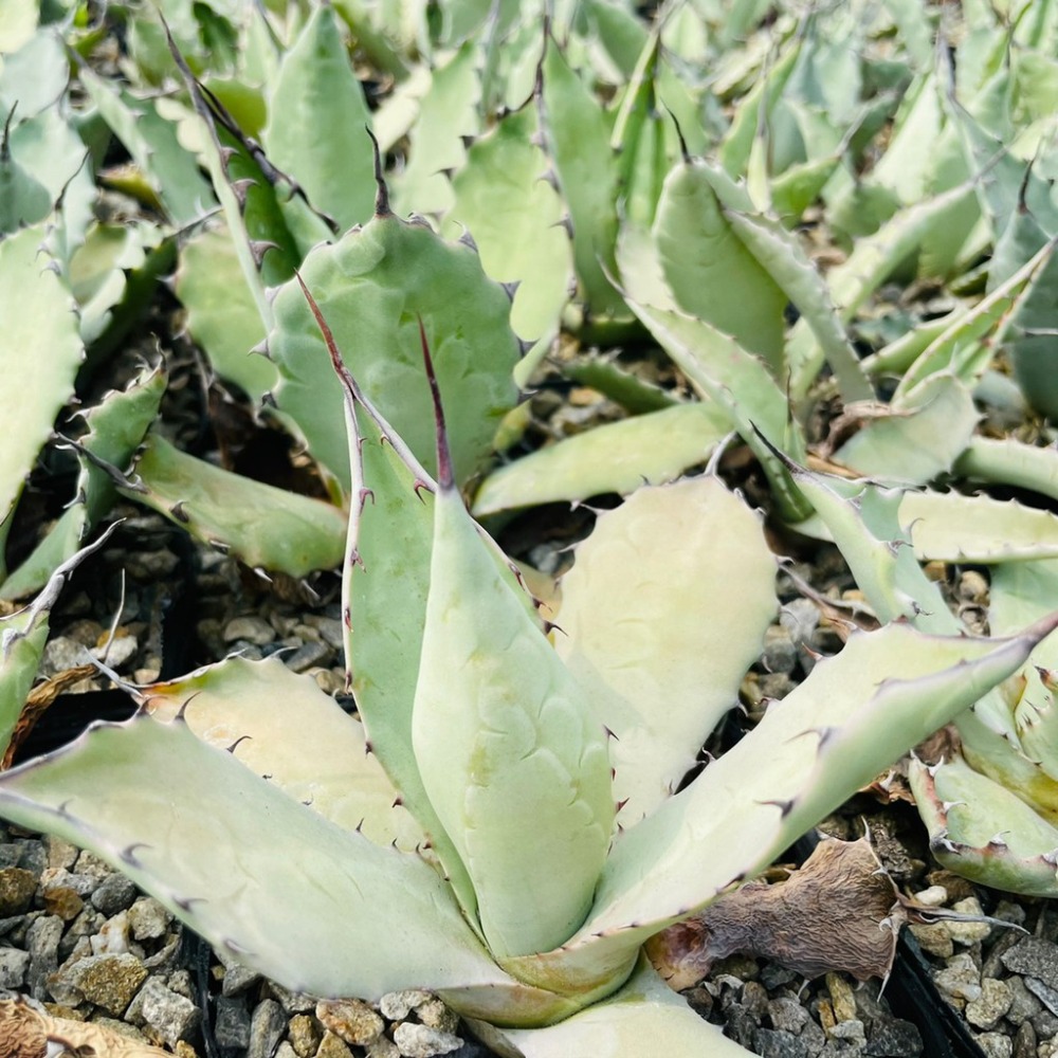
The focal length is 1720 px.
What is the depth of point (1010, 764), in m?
0.337
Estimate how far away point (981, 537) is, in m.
0.373
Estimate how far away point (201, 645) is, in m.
0.389
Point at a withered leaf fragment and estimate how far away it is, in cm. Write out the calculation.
Location: (795, 920)
Edges: (649, 954), (900, 897)
Size in the image = √((900 − 649)² + (954 − 897)²) = 257 px
True size ≈ 4.8 cm
Distance = focal length × true size ÷ size in the image = 1720 × 4.8 ÷ 257 = 32.1 cm
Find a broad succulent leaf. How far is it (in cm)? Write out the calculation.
Location: (505, 747)
Edges: (441, 451), (551, 946)
Size in the image = √((551 − 441)² + (946 − 451)²) = 507 px
True size ≈ 7.9 cm
Distance = focal length × true size ÷ size in the image = 1720 × 7.9 ÷ 507 = 26.8 cm
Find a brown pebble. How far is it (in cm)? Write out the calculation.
Location: (350, 1020)
Edges: (316, 1006), (381, 1034)
Size in the image = √((381 − 316)² + (1034 − 1006)²) = 71 px
True size ≈ 1.3 cm
Distance = focal length × true size ÷ size in the image = 1720 × 1.3 ÷ 71 = 31.5 cm
